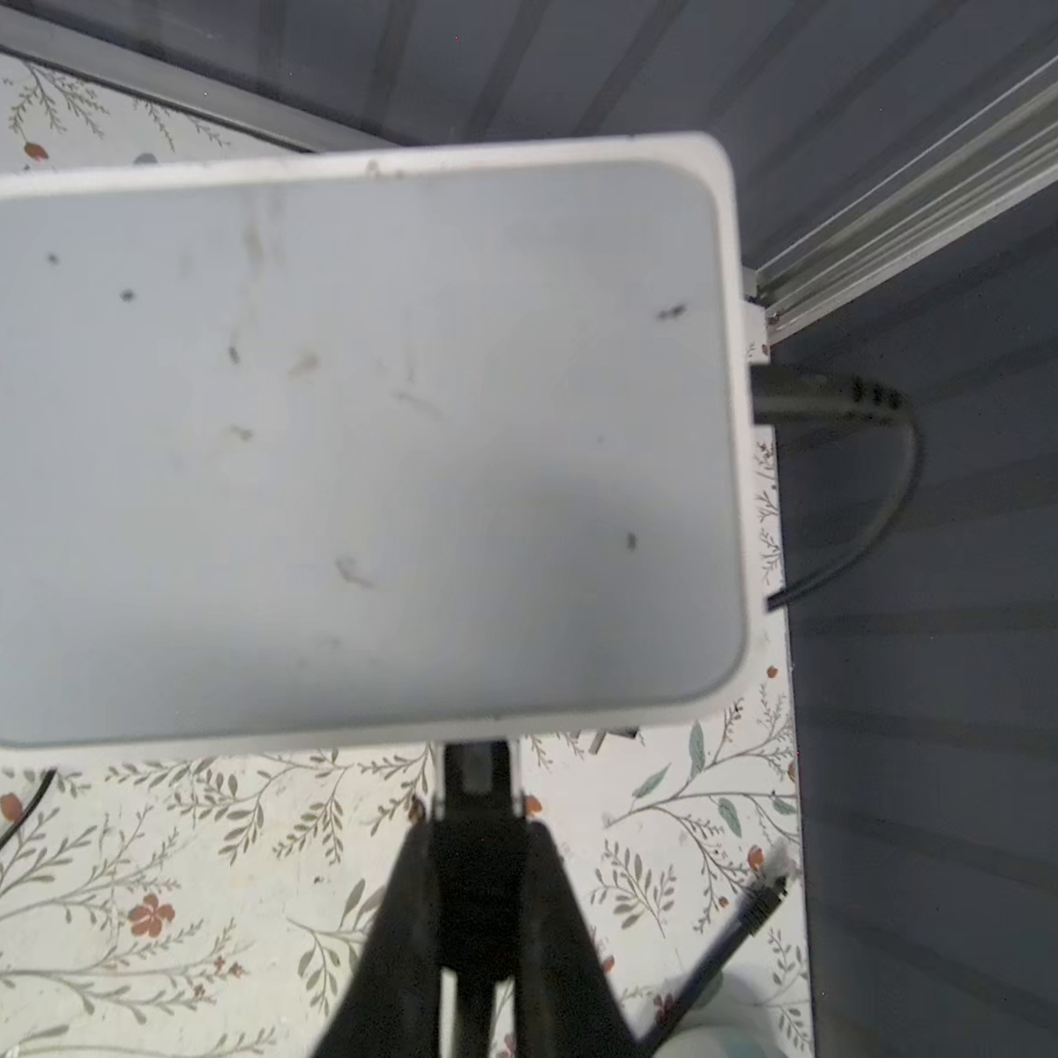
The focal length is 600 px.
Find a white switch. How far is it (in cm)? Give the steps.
Location: (326, 439)
Opposite edges: (314, 157), (349, 745)
Apparent size = sqrt((349 - 314)**2 + (745 - 157)**2) = 589 px
Real size ~ 7.4 cm
Depth = focal length * real size / apparent size = 600 * 7.4 / 589 = 7.5 cm
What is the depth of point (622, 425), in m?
0.079
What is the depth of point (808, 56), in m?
0.291
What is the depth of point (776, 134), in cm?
33.5
